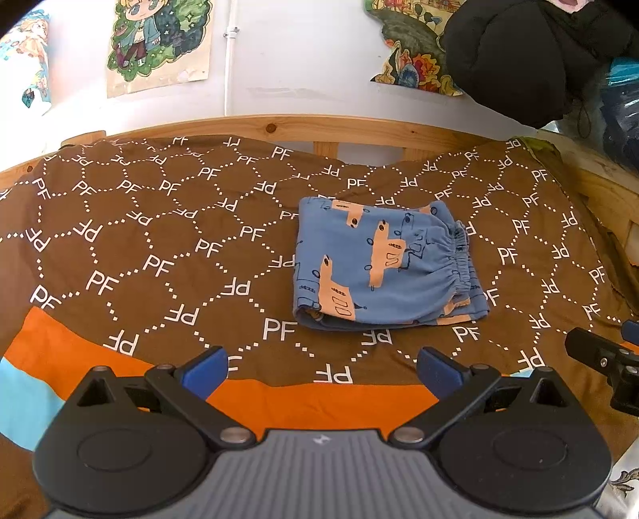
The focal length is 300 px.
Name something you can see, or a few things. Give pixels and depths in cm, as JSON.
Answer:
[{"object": "pants", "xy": [384, 264], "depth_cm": 32.4}, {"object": "bed", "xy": [120, 247], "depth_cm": 28.5}]

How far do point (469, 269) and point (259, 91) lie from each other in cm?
53.1

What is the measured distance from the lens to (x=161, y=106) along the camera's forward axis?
0.503 m

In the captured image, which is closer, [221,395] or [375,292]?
[221,395]

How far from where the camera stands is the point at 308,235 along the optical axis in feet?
1.069

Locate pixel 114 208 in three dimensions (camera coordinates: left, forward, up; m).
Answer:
(0.265, 0.305, 0.087)

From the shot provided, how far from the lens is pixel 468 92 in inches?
15.93

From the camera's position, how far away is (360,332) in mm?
295

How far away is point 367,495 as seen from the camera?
0.139ft

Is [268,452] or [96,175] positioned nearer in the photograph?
[268,452]

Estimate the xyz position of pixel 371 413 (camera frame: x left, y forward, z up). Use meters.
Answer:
(-0.039, 0.214, -0.107)

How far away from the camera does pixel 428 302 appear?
0.295 meters

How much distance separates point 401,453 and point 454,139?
671mm

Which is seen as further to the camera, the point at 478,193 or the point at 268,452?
the point at 478,193

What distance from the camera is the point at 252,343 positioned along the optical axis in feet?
0.890

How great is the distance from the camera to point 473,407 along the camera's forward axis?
6.9cm

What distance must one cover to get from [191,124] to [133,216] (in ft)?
0.933

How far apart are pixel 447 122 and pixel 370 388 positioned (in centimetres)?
64.9
